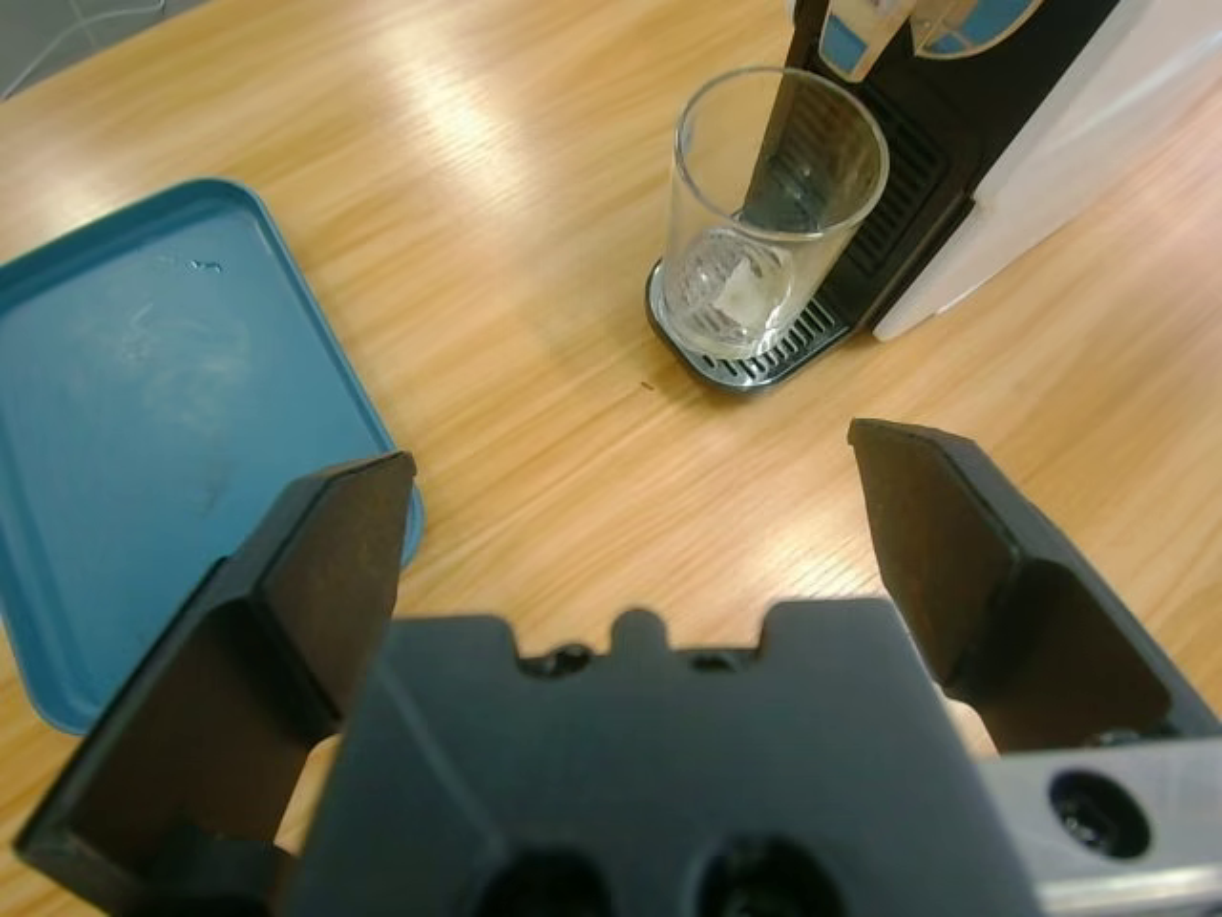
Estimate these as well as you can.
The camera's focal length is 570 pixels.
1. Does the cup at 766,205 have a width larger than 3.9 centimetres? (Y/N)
Y
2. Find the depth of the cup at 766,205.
Roughly 0.259 metres from the viewpoint.
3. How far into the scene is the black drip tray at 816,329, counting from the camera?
Close to 0.270 metres.
